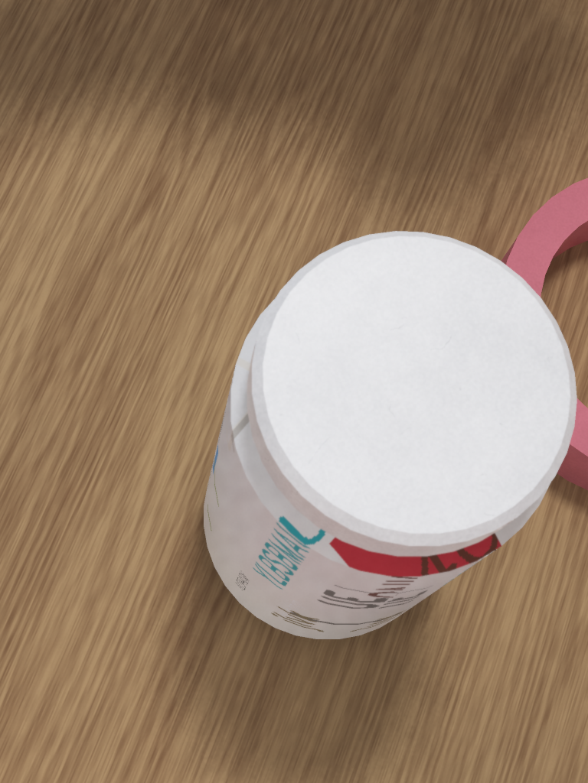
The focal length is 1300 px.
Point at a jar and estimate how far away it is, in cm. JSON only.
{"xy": [384, 432], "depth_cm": 24.6}
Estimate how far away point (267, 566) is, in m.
0.299
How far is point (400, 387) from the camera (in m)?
0.249
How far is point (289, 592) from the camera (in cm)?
30.8
